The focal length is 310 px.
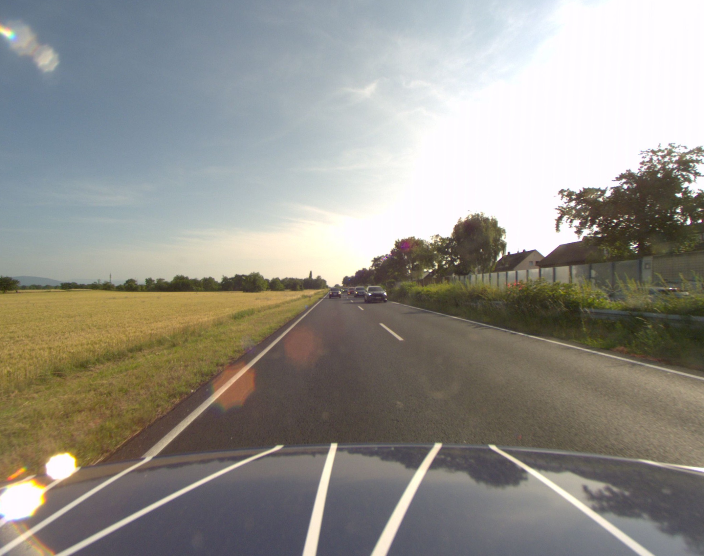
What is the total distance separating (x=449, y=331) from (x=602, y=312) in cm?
424

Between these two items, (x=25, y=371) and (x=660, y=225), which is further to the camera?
(x=660, y=225)

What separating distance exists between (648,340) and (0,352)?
17788mm

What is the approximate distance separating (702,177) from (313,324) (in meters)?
34.6

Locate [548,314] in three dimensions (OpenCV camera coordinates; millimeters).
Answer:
(6844, 1291, 11173)

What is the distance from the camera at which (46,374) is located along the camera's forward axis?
6.99 metres

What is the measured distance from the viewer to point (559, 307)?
414 inches

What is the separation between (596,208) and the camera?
28236mm

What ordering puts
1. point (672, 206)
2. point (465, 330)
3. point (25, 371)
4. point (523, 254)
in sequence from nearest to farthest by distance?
point (25, 371) < point (465, 330) < point (672, 206) < point (523, 254)

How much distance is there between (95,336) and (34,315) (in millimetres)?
15976

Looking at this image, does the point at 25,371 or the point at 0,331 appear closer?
the point at 25,371

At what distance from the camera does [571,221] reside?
99.2ft

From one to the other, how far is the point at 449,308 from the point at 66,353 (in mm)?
17107

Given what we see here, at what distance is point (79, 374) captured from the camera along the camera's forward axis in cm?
777

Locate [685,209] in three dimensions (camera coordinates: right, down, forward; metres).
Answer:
(25.17, -5.07, 25.18)

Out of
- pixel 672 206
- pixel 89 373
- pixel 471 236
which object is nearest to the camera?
pixel 89 373

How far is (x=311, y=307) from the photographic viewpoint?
25.7 meters

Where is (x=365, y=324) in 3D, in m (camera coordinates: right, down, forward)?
(0.54, 2.08, 13.67)

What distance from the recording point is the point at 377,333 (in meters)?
10.9

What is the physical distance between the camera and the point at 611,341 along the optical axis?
26.9ft

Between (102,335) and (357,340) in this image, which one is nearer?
(357,340)

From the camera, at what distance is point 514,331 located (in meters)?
10.9

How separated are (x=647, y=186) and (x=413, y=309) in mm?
23143
